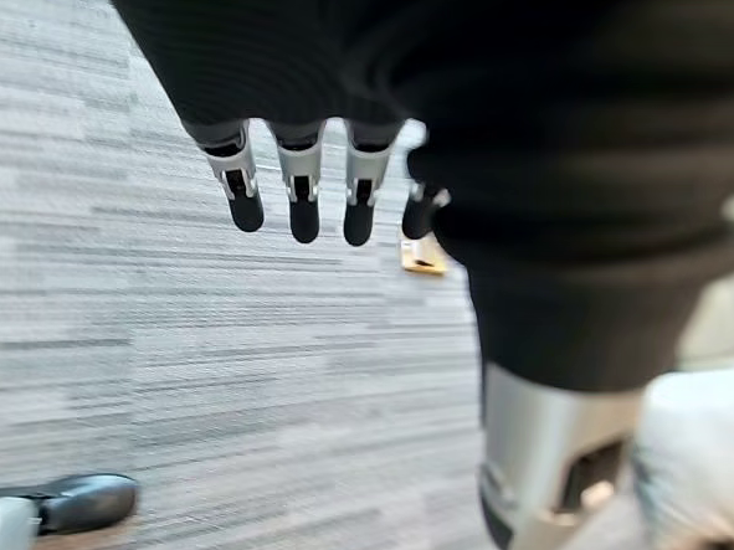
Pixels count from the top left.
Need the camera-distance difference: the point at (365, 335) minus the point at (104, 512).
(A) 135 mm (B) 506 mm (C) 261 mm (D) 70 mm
C
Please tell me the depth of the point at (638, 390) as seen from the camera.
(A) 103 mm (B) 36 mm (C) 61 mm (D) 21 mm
C
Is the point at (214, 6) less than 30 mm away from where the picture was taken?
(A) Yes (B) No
B
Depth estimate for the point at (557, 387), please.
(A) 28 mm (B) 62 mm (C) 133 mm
B
